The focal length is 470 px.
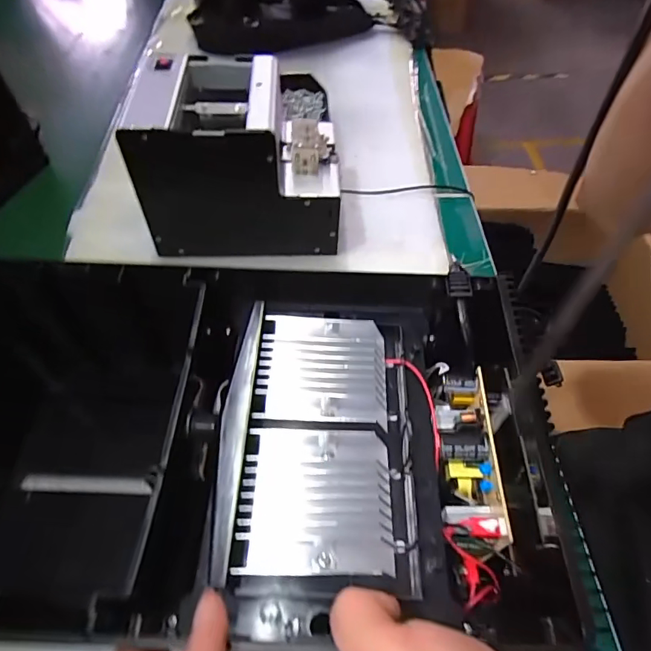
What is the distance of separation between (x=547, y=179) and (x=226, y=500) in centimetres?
116.0

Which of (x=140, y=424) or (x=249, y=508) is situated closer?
(x=249, y=508)

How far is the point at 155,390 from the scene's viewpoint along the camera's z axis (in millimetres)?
388

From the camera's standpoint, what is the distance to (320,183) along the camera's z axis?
0.433m

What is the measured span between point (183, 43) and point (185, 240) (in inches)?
18.40

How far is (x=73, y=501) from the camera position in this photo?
0.331 meters

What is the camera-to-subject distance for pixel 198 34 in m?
0.751

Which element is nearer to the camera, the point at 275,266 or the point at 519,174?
the point at 275,266

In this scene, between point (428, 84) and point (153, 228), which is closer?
point (153, 228)

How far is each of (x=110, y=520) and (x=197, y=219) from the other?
0.256 meters

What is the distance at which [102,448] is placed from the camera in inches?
15.02

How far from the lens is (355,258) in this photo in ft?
1.596

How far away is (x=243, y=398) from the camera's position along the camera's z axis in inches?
9.88

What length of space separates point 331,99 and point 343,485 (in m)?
0.575

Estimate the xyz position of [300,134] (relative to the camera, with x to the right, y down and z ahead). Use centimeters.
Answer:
(-2.3, -17.9, 44.3)

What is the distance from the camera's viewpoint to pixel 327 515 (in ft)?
0.766

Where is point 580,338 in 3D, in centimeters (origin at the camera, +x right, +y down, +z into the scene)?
(56.8, 2.9, 104.1)

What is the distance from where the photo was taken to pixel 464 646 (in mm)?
170

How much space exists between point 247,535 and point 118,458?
21.4cm

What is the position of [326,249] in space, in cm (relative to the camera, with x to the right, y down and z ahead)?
(0.1, -7.7, 47.5)

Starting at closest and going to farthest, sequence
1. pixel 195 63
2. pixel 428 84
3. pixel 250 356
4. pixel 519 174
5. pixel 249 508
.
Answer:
pixel 249 508 → pixel 250 356 → pixel 195 63 → pixel 428 84 → pixel 519 174

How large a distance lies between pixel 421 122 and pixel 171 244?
37.3 cm

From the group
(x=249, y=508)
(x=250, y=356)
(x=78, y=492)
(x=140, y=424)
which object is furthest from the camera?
(x=140, y=424)
